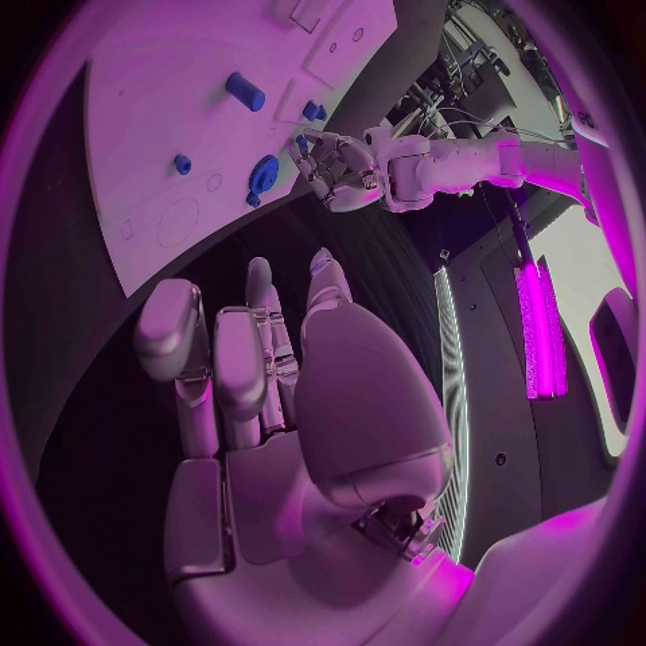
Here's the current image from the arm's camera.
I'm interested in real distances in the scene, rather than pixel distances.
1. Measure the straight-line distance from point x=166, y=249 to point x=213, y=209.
8.4 cm.
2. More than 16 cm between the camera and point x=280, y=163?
Yes.
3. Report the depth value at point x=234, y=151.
17.6 cm.
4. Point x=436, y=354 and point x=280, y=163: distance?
237.5 cm.
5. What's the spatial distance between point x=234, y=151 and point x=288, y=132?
10.9 cm.
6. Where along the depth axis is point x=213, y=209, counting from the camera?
22.4 cm.
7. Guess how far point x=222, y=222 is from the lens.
26.9 cm.
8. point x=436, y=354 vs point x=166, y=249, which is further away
Point x=436, y=354.
